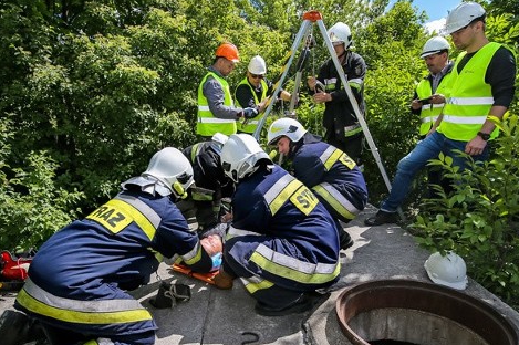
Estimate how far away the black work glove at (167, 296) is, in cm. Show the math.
Endpoints: (149, 299), (190, 299)
Physical span ≈ 34.5 cm
Span in the image = 190 - 149 = 41 px
Focal length ≈ 390 px
Distance from the camera = focal length · physical span / span in the image = 390 · 34.5 / 41 = 328.2 cm
